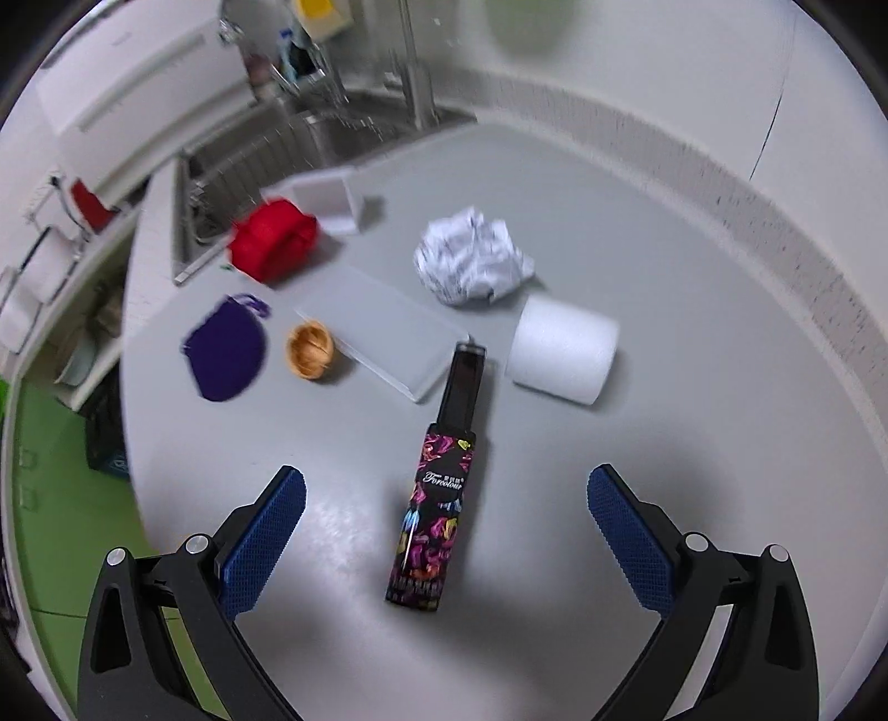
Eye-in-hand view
Measured across, the patterned box comes to 21 mm.
The picture puts the patterned box at a depth of 133 mm.
